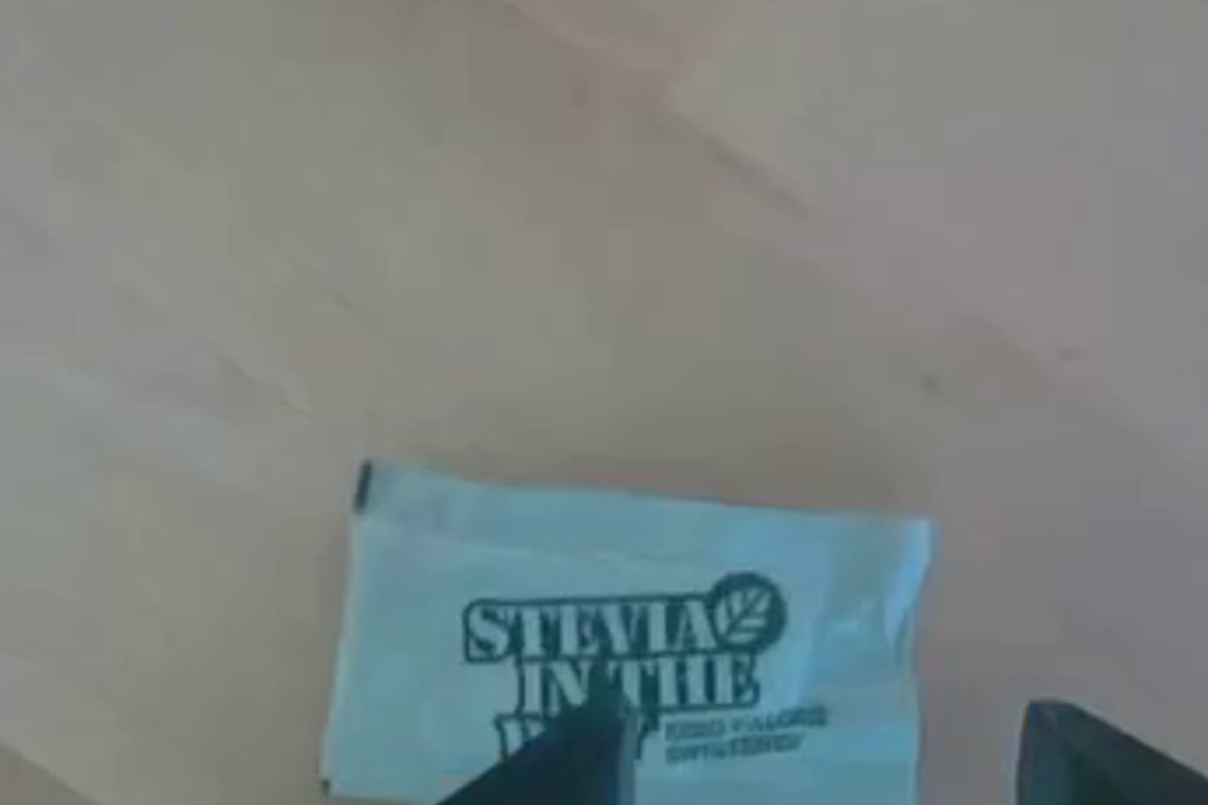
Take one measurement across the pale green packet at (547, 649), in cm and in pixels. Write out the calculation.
Actual size ≈ 6.1 cm
Endpoints: (343, 628), (915, 687)
Apparent size = √((915 − 343)² + (687 − 628)²) = 575 px
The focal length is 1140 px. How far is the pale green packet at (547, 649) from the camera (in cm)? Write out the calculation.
Depth = focal length × actual size ÷ apparent size = 1140 × 6.1 ÷ 575 = 12.1 cm
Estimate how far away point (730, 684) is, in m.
0.12
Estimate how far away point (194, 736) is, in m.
0.12
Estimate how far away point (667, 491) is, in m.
0.12
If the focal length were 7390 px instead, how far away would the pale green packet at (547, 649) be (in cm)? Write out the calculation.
Depth = focal length × actual size ÷ apparent size = 7390 × 6.1 ÷ 575 = 78.4 cm
